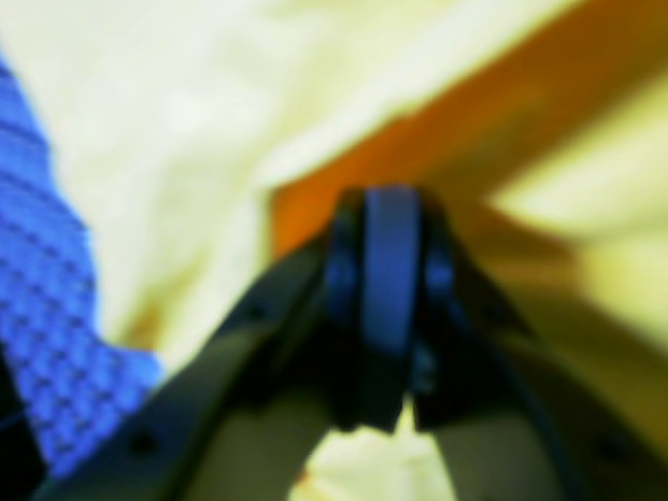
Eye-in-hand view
Please identify which of point column 587, row 276 and point column 192, row 82 is nearest the camera.

Point column 587, row 276.

How far away does point column 152, row 14 sit from the point where this was shot? I need it in millimetres. Roughly is fine. Spell it out.

One hundred eighty-eight millimetres.

Which would the camera see as farther away: point column 576, row 189 or point column 15, row 104?

Point column 15, row 104.

distance camera point column 272, row 184
I need it in millimetres. Roughly is fine. Spell it out.

One hundred fifty-four millimetres.

Work out how far point column 152, row 14 is from point column 15, row 104. I need it in millimetres. Roughly is fine. Spell it out.

One hundred fifty-seven millimetres.

